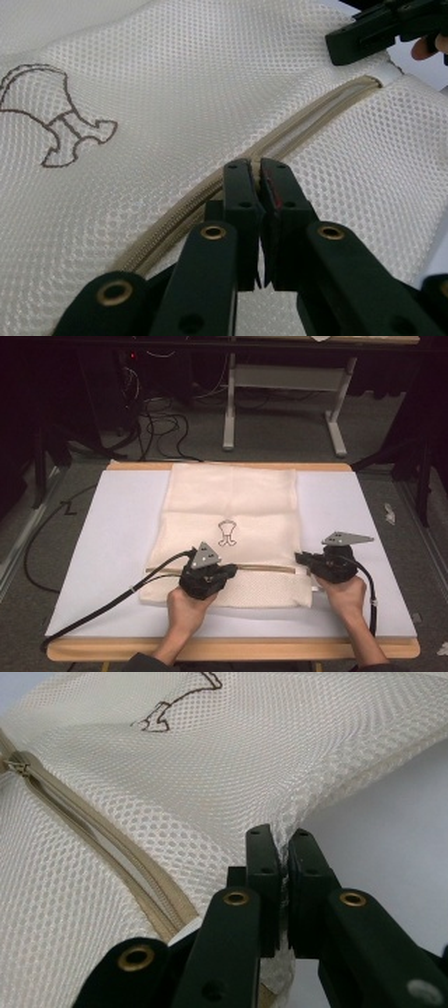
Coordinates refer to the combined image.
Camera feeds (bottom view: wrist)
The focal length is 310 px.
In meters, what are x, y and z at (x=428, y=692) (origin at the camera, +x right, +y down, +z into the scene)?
(0.109, -0.079, 0.152)

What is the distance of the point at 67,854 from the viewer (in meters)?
0.16

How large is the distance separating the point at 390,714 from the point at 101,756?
7.05 inches

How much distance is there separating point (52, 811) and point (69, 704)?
170mm

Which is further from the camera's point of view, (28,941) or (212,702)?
(212,702)

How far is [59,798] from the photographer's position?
0.18m

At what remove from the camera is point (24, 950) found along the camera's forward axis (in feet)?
0.45

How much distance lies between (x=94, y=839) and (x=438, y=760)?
0.680 ft

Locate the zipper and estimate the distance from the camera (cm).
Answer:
(94, 833), 15.8 cm

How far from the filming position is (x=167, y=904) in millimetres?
106

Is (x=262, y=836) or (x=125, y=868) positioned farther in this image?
(x=125, y=868)

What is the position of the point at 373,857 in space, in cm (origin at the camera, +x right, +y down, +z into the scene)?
(7.9, 0.9, 15.5)

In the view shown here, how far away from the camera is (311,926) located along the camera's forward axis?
2.99 inches

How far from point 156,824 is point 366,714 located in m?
0.13

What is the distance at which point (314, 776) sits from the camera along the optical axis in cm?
11.8

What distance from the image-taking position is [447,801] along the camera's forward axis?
16.3 cm

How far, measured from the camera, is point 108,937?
12.2 cm

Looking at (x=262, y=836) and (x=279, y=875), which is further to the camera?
(x=262, y=836)
